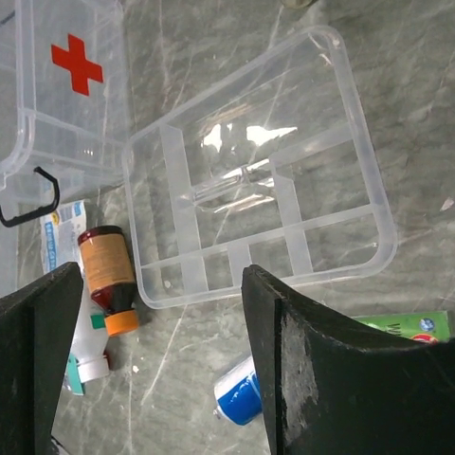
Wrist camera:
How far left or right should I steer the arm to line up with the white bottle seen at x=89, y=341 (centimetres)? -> 8.1 centimetres to the left
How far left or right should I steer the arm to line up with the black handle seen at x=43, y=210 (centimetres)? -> 12.1 centimetres to the left
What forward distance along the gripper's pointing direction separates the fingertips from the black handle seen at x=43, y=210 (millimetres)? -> 148 millimetres
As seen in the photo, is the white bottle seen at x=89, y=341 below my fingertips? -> yes
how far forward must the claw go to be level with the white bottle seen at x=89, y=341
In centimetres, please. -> 6.0 centimetres
